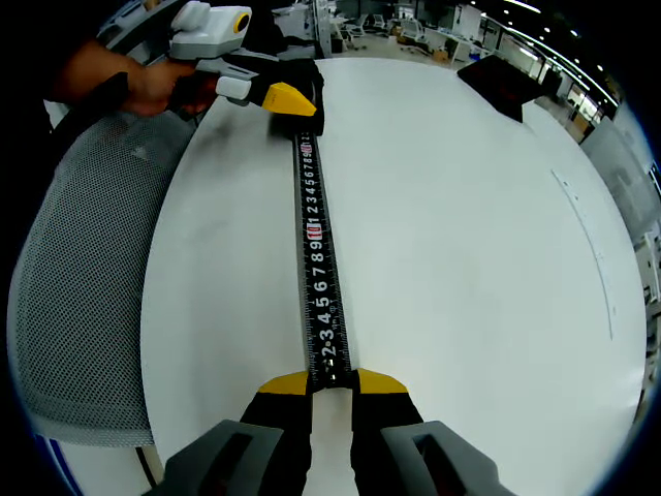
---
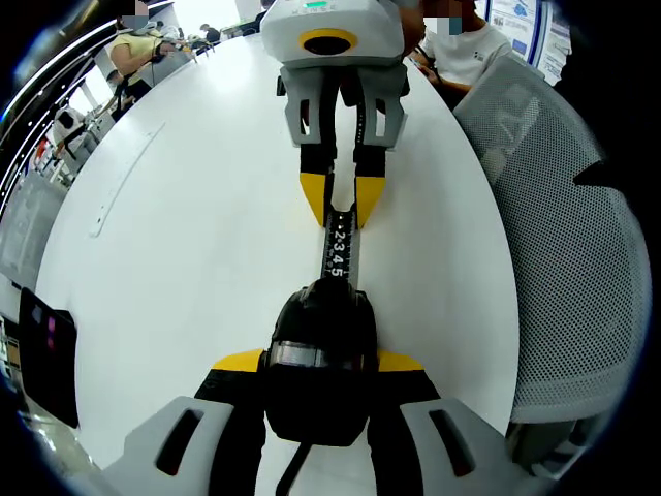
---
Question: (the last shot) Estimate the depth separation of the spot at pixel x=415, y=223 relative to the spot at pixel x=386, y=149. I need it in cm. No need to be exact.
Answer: It's 5 cm farther away.

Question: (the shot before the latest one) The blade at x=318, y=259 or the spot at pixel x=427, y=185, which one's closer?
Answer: The blade at x=318, y=259, I think.

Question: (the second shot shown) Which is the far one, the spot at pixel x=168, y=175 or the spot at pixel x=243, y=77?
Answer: That's the spot at pixel x=243, y=77.

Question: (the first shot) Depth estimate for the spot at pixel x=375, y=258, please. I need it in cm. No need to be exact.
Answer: Close to 15 cm.

